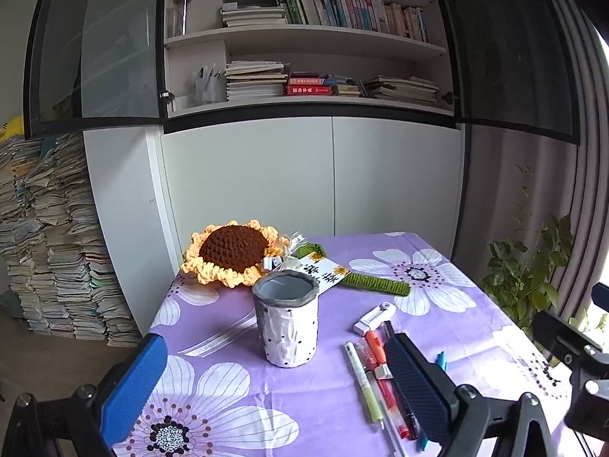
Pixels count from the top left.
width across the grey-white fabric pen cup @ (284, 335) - 6.5 cm
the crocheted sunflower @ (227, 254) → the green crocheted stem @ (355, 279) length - 22.2 cm
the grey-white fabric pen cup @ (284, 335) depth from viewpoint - 27.2 cm
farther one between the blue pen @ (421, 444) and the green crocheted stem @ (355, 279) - the green crocheted stem
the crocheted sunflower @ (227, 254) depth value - 44.9 cm
